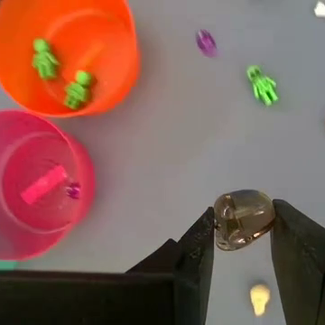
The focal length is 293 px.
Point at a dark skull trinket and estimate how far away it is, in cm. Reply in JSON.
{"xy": [242, 218], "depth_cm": 9.7}
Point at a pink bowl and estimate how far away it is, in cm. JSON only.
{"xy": [12, 184], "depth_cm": 26.8}
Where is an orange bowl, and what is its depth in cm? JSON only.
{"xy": [67, 54], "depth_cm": 26.6}
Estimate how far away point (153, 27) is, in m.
0.26
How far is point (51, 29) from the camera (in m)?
0.26
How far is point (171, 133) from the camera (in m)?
0.26
